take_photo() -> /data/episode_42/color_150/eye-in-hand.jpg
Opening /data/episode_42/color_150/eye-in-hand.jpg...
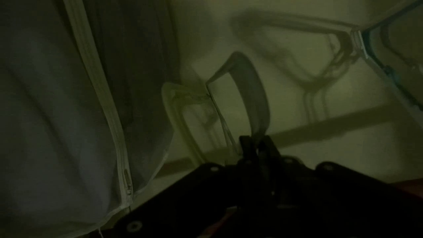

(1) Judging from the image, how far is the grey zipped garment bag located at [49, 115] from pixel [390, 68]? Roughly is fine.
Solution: 0.57 meters
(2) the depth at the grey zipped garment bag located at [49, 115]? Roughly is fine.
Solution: 0.29 meters
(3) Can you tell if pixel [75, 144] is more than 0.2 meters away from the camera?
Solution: Yes
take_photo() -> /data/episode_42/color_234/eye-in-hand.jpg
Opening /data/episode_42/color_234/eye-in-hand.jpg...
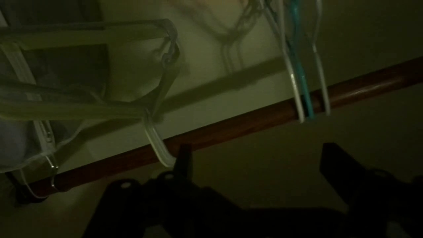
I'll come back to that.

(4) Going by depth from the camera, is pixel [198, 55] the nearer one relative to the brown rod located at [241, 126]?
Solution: No
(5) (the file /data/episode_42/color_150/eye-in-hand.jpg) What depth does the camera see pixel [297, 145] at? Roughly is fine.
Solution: 0.56 meters
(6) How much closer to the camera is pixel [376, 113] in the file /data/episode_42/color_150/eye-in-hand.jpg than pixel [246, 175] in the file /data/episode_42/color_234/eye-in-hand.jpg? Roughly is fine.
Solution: 0.24 meters
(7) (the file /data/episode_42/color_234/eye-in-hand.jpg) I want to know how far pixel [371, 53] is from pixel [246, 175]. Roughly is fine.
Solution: 0.45 meters
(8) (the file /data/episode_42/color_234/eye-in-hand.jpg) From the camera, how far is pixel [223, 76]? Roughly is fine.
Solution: 0.60 meters
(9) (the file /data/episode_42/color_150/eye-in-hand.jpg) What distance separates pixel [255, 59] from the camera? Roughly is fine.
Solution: 0.53 meters
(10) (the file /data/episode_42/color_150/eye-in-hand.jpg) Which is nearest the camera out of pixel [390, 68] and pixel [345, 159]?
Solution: Pixel [390, 68]
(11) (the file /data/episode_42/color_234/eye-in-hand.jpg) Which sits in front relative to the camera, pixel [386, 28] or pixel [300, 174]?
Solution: Pixel [386, 28]
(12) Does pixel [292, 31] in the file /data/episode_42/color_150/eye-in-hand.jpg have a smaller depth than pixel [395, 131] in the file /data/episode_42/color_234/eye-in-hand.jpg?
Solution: Yes
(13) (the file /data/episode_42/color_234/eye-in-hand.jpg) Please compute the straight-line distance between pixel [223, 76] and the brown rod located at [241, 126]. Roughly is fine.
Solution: 0.27 meters
